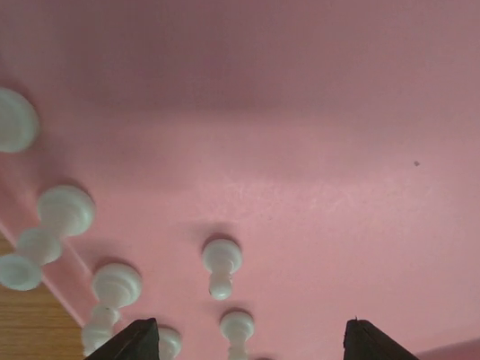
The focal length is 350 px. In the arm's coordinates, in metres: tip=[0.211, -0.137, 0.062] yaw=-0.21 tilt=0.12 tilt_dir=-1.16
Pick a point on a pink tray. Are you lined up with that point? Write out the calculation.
Pink tray: at (355, 136)
Spot straight below the gripper: (243, 237)
Error right in the picture ~ 0.040 m
Error up in the picture ~ 0.040 m
Picture right, in the arm's axes = (cos(yaw), sin(yaw)) = (cos(-0.21), sin(-0.21)) = (0.978, -0.208)
Picture up, in the arm's axes = (-sin(yaw), cos(yaw)) = (0.208, 0.978)
Move = error right * picture right + error up * picture up = 0.040 * (0.978, -0.208) + 0.040 * (0.208, 0.978) = (0.047, 0.031) m
Goal = tip + move = (0.211, -0.137) + (0.047, 0.031) = (0.258, -0.106) m
Length of the move = sqrt(0.047**2 + 0.031**2) = 0.056 m
Lined up (within 0.02 m)? 0.056 >= 0.02, so no
